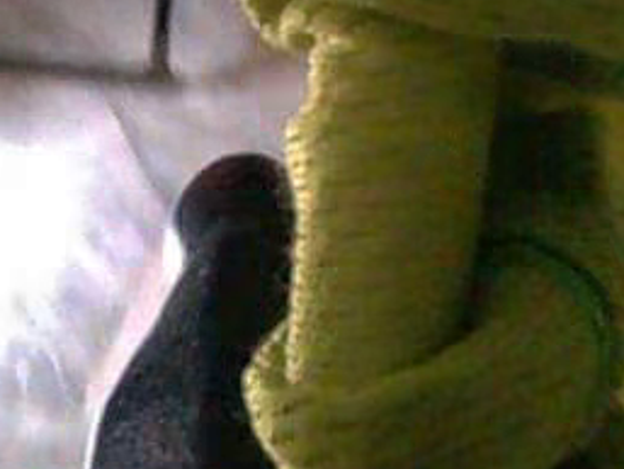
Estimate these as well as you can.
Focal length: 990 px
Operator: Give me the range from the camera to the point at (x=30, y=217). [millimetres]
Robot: 1114 millimetres
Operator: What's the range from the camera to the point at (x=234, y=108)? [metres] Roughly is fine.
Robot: 0.95 metres
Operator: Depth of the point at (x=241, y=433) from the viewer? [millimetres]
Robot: 62 millimetres
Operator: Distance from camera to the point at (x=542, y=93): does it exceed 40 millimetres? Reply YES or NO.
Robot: YES
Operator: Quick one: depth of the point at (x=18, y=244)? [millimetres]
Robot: 1130 millimetres
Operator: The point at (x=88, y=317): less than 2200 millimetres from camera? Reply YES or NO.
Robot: YES
